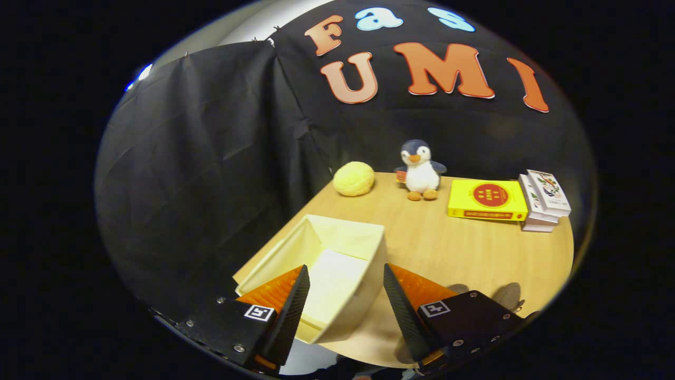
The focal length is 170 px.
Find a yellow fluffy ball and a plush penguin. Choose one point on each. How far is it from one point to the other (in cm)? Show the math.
Yellow fluffy ball: pixel (354, 179), depth ≈ 65.9 cm
Plush penguin: pixel (420, 170), depth ≈ 55.2 cm
Difference across the image ≈ 22.8 cm
Depth difference = 65.9 − 55.2 = 10.7 cm
Distance = √(difference across the image² + depth difference²) = √(22.8² + 10.7²) = 25.2 cm
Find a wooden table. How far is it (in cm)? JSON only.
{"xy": [453, 253], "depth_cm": 35.8}
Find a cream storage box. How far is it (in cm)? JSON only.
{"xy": [364, 235], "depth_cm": 34.6}
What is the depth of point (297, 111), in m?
0.980
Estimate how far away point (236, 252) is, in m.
0.836
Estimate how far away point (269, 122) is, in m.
0.923
